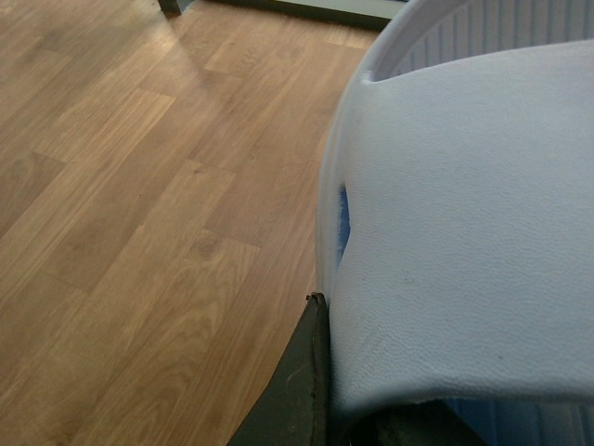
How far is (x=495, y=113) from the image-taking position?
69mm

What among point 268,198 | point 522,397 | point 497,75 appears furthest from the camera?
point 268,198

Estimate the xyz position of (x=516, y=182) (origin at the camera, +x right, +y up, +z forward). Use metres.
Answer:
(0.037, 0.008, 0.061)

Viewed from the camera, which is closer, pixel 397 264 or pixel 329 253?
pixel 397 264

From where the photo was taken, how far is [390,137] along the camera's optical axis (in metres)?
0.077

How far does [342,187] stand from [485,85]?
0.117 ft

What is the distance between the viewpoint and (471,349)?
55 mm

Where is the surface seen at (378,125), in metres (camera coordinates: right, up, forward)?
(0.018, 0.022, 0.081)

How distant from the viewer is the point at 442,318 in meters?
0.058

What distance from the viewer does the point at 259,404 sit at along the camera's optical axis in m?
0.061

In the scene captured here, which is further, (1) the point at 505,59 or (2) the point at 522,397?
(1) the point at 505,59

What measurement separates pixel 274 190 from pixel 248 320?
0.220 meters

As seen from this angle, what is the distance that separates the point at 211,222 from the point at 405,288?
568 mm

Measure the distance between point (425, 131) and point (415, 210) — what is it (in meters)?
0.018

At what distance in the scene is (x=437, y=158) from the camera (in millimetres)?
68

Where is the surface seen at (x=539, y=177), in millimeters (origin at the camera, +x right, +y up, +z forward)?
(40, 8, 61)

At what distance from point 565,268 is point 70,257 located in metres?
0.696

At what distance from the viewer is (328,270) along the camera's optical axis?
3.38 inches

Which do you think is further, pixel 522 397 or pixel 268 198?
pixel 268 198

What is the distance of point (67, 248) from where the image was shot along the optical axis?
2.034ft

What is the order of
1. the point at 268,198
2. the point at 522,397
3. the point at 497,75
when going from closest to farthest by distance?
1. the point at 522,397
2. the point at 497,75
3. the point at 268,198

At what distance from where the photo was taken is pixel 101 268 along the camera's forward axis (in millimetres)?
593

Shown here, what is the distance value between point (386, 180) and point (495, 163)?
0.019 meters
